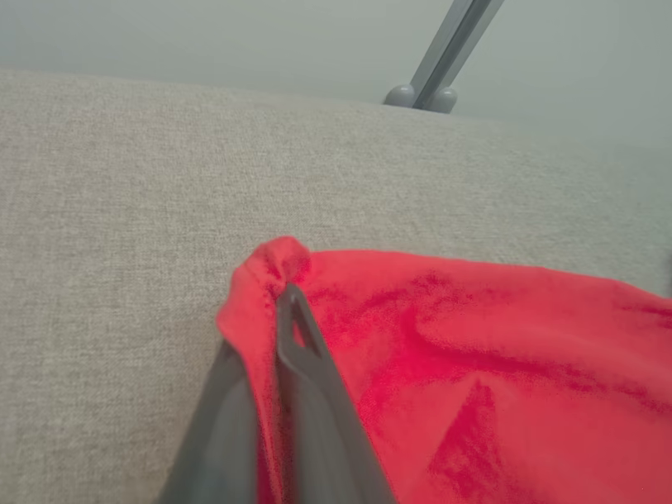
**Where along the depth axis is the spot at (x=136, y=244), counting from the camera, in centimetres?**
14.6 centimetres

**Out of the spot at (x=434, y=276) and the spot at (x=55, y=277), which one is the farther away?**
the spot at (x=434, y=276)

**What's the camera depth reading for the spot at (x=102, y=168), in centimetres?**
16.5 centimetres

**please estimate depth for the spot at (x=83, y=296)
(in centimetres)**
12.7 centimetres

